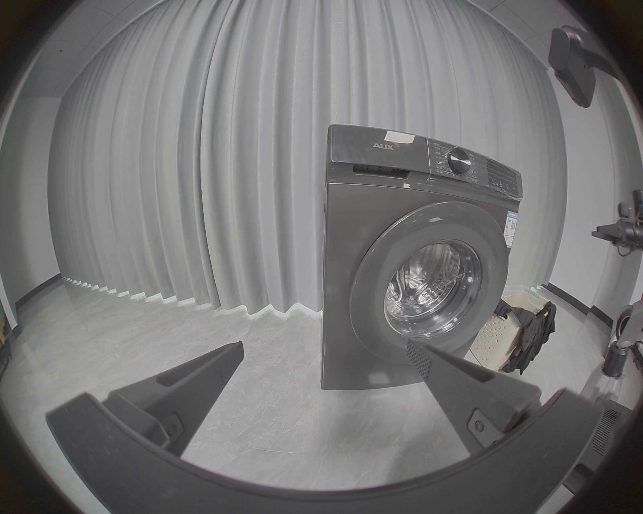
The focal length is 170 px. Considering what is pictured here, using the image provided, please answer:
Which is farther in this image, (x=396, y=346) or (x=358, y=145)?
(x=396, y=346)

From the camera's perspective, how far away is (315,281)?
0.976m

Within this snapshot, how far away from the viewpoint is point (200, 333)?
80.9cm

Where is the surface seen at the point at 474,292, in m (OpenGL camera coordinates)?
(0.455, -0.108, -0.410)

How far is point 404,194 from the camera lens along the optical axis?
338mm

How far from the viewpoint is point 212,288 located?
94.8 cm

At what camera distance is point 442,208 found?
31.6 cm

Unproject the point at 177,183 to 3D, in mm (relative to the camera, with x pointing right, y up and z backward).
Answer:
(-776, 398, -734)

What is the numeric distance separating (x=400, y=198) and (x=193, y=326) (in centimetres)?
118.6

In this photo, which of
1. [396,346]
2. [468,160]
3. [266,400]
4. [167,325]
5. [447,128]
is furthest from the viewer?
[167,325]

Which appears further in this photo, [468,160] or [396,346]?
[396,346]

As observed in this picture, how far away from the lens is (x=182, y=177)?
0.747m

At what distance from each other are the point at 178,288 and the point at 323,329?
1112 mm

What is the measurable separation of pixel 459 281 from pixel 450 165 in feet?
1.175

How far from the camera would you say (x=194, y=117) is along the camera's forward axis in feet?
2.050

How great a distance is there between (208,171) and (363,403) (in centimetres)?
124.0

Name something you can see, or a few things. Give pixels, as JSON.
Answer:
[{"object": "washing machine", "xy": [416, 268]}]

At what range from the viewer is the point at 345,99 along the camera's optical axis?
2.210 feet
